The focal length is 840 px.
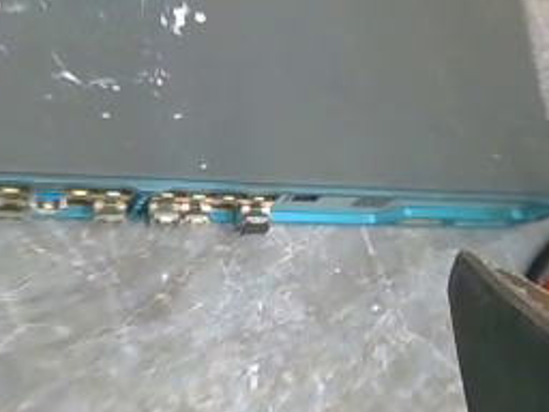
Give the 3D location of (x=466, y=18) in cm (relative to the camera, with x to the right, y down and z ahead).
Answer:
(9.8, -9.7, 43.7)

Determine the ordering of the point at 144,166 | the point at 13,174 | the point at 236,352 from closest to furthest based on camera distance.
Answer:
1. the point at 13,174
2. the point at 144,166
3. the point at 236,352

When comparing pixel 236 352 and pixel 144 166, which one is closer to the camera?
pixel 144 166

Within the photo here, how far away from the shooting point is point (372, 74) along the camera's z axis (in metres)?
0.403

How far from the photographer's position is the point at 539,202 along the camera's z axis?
16.42 inches

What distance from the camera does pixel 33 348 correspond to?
344 millimetres

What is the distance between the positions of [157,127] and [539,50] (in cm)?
26.9

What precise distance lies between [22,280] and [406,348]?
184 millimetres

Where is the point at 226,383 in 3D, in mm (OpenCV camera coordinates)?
(-22, 78, 372)

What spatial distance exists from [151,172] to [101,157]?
0.069 ft

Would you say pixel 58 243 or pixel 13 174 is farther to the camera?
pixel 58 243

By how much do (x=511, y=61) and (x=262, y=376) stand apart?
0.207 m

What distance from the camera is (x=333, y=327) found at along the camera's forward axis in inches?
15.75

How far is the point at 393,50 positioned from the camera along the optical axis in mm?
412

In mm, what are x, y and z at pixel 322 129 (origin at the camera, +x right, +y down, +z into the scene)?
(21, -35, 381)

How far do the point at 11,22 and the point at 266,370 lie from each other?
0.188 meters

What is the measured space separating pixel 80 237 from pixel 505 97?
222 mm

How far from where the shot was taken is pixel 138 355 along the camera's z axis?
1.183 feet

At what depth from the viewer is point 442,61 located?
0.422m

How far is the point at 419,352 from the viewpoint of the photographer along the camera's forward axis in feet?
1.358

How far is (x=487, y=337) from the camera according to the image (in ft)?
0.431

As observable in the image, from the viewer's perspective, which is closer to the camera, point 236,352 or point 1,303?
point 1,303

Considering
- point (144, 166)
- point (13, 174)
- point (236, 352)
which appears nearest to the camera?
point (13, 174)
